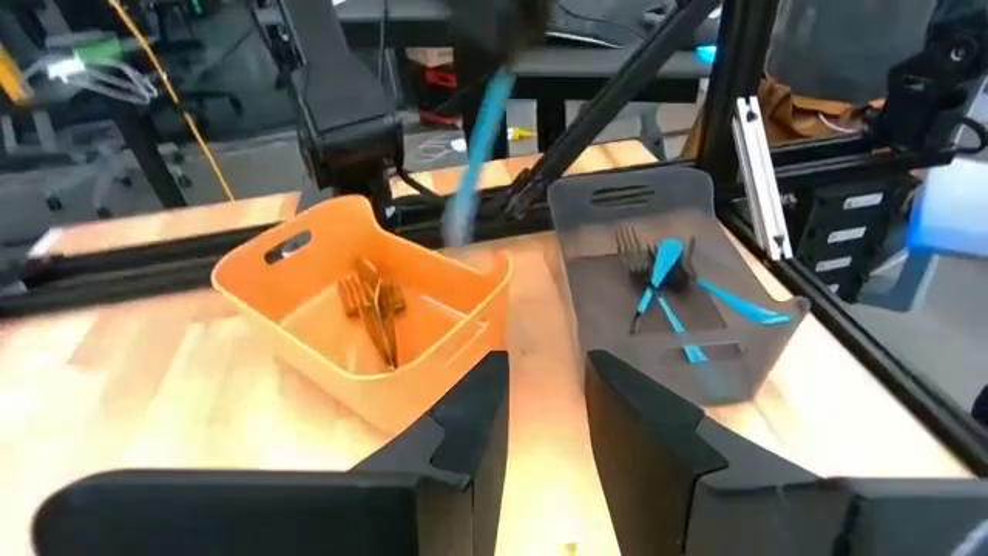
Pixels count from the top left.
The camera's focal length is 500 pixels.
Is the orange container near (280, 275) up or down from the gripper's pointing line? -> down
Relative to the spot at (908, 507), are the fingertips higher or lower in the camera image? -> higher
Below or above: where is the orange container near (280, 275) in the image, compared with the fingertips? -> above
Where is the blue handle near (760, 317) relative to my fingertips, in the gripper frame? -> right 0.141 meters, then down 0.062 meters, then forward 0.169 meters
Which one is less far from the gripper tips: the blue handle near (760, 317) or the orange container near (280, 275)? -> the blue handle
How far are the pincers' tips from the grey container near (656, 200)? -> ~0.370 meters
